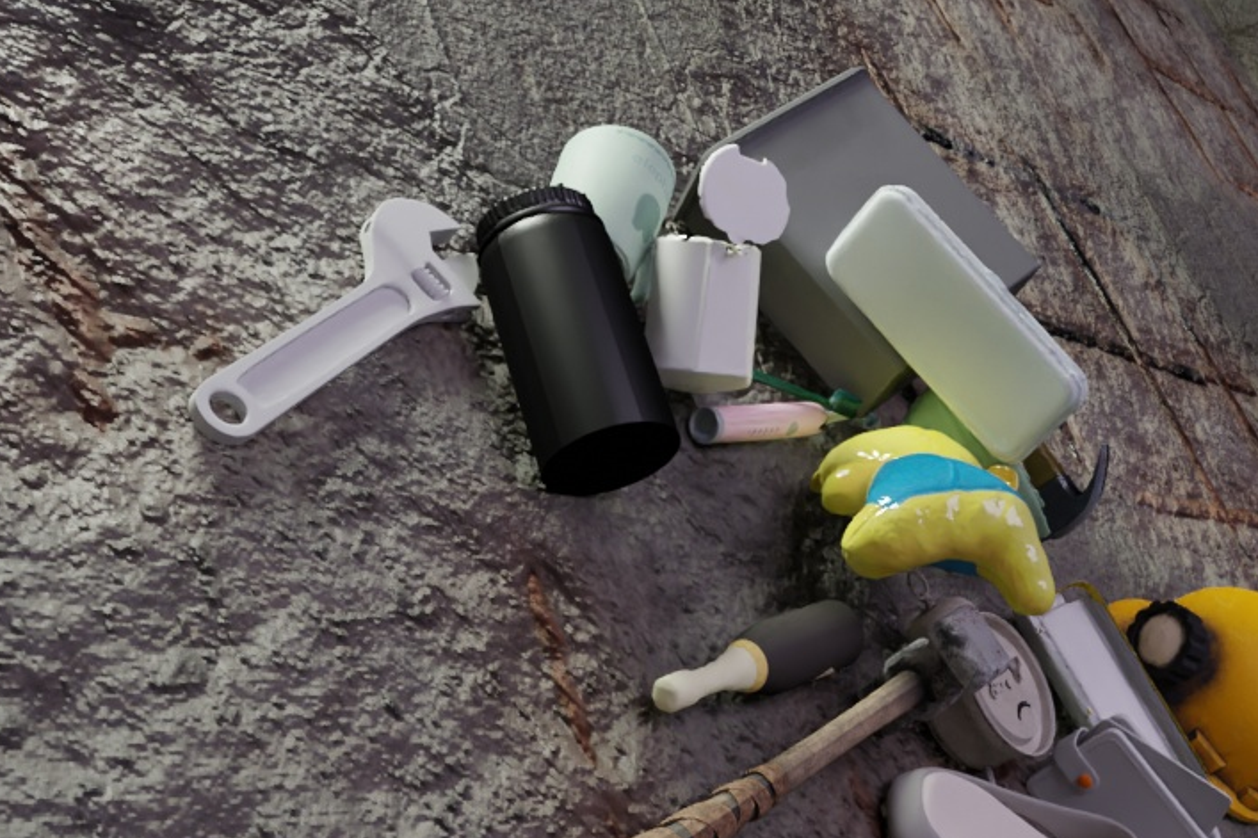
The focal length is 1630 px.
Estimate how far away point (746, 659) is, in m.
0.961
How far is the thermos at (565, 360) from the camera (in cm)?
100.8
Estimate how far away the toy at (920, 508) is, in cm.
109.6
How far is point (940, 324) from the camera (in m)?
1.131
